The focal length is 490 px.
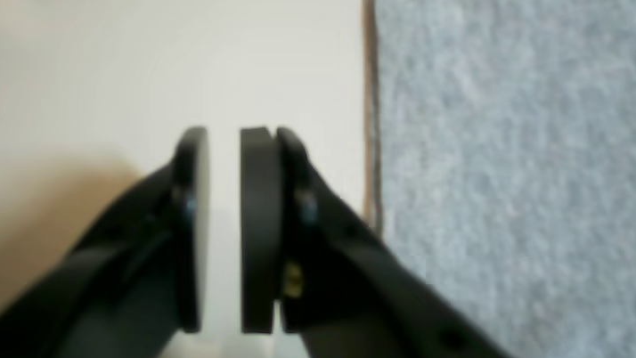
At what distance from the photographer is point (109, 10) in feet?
0.658

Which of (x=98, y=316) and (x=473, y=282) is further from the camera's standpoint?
(x=473, y=282)

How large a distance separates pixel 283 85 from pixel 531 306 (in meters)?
0.109

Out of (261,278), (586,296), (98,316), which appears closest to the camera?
(98,316)

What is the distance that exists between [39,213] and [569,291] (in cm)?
19.5

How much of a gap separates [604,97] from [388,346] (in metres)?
0.134

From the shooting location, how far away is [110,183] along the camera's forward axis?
0.187 meters

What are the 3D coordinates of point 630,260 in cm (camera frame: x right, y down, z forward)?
(8.9, 2.4, 15.7)

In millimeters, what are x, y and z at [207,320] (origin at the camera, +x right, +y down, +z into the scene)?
(-41, 52, 173)

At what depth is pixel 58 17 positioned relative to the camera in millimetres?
204

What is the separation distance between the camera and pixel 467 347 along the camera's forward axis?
0.215 feet

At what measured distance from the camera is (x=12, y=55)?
0.667 ft

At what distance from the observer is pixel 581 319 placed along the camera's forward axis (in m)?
0.156

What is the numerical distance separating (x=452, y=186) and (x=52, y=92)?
0.549ft

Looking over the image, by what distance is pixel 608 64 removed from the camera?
168 mm

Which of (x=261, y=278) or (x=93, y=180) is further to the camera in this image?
(x=93, y=180)

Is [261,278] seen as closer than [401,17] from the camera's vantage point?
Yes

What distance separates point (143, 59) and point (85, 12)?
0.039 metres

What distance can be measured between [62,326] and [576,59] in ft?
0.554

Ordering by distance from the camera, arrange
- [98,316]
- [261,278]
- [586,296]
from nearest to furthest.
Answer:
[98,316]
[261,278]
[586,296]

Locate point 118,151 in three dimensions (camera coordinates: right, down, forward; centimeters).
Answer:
(-8.2, -1.1, 18.9)

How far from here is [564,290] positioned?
0.158 m

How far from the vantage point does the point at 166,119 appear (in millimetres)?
188
